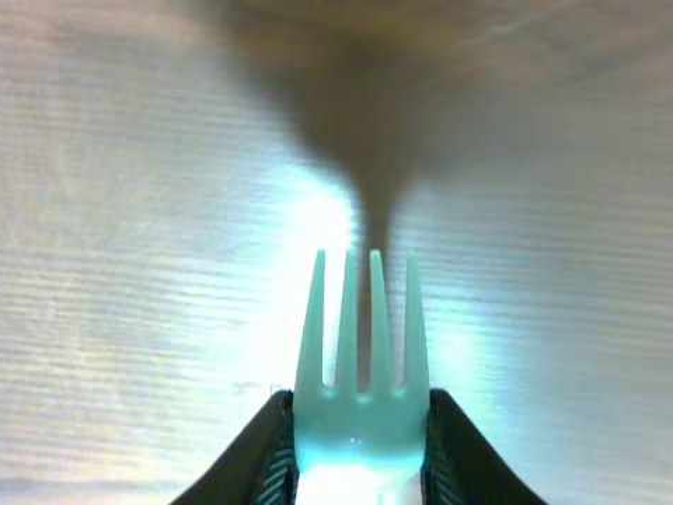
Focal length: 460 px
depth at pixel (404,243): 0.14m
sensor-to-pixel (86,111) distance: 0.13m
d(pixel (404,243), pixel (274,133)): 0.05m
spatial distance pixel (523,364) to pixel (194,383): 0.12m
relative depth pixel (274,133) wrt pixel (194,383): -0.05m
